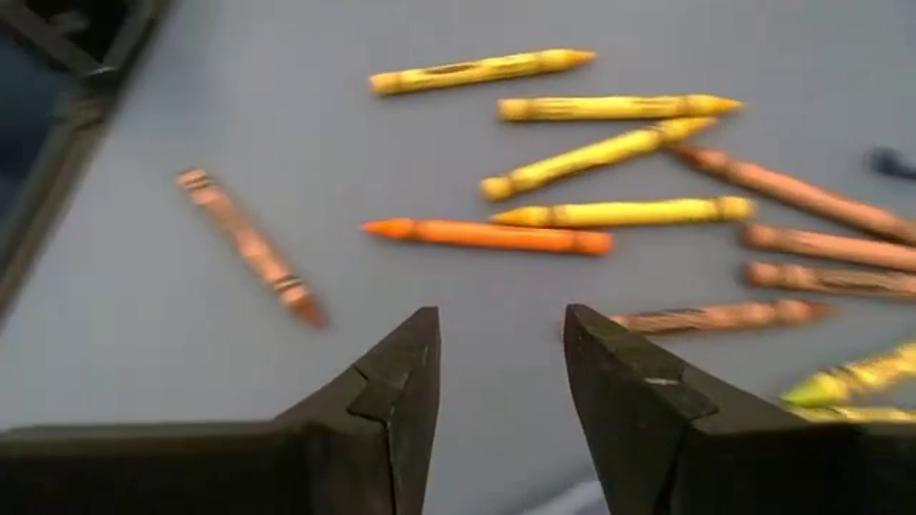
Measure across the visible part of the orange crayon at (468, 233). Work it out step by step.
Actual size ~ 9.3 cm
Endpoints: (364, 225), (611, 245)
Apparent size = sqrt((611 - 364)**2 + (245 - 225)**2) = 248 px
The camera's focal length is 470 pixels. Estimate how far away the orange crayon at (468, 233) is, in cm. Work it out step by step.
Distance from the camera = focal length * actual size / apparent size = 470 * 9.3 / 248 = 17.6 cm
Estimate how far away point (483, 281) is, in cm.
17.6
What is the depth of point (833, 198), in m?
0.17
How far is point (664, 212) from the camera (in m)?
0.17
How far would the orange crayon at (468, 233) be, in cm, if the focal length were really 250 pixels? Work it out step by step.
Distance from the camera = focal length * actual size / apparent size = 250 * 9.3 / 248 = 9.4 cm
